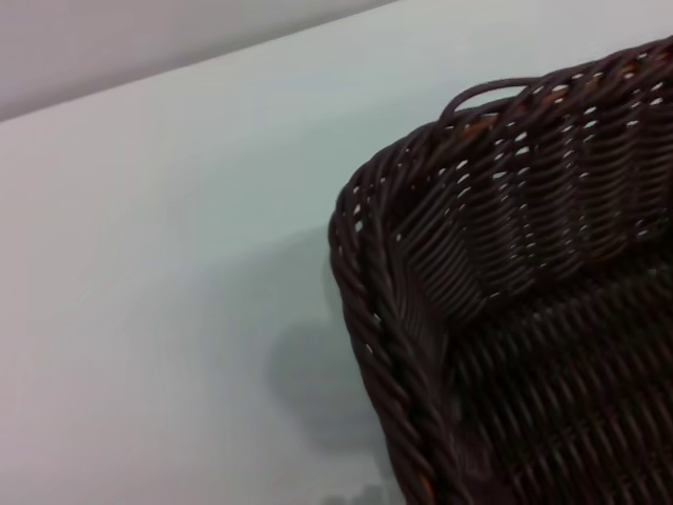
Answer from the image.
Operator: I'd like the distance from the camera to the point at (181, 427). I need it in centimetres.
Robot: The depth is 32.0 cm.
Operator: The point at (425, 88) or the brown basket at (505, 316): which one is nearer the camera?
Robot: The brown basket at (505, 316) is in front.
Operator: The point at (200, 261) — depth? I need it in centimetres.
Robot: 37.1 cm, roughly.
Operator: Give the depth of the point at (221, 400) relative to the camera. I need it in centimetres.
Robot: Maybe 32.6 cm.
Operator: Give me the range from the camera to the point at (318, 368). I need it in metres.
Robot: Its depth is about 0.332 m.
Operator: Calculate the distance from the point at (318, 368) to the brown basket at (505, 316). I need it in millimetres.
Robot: 99 mm
